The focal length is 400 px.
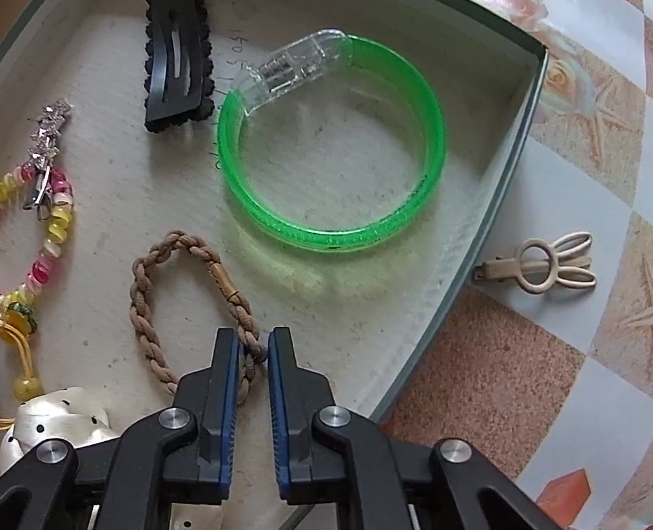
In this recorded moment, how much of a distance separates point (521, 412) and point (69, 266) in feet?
0.602

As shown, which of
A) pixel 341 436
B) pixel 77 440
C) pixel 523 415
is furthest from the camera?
pixel 523 415

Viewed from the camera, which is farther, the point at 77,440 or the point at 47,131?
the point at 47,131

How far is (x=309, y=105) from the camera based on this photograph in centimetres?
13.5

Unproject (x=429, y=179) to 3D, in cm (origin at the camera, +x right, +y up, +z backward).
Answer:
(3.4, 2.6, -12.2)

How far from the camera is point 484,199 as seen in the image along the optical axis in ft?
0.374

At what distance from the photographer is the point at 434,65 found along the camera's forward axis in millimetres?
133

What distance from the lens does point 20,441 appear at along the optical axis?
91 mm

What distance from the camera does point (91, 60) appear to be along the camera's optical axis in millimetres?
142

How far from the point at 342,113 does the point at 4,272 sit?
16.2 cm

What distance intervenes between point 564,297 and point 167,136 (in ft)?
0.532

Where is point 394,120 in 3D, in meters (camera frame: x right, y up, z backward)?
(0.026, 0.051, -0.134)

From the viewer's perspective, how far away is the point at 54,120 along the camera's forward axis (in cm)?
13.5

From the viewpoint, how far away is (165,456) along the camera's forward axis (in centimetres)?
6.6

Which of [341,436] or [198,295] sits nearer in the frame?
[341,436]

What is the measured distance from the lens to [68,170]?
138 mm

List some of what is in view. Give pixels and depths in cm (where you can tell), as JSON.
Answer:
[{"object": "shallow grey tray", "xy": [507, 161], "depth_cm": 10.3}, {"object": "green bangle", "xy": [325, 151]}, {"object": "black hair clip", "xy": [176, 60], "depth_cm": 13.1}, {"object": "patterned tablecloth", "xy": [647, 125]}, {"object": "silver clip", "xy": [48, 144], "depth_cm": 13.1}, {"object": "brown braided bracelet", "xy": [164, 292]}]

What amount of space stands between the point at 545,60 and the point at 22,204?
214 millimetres
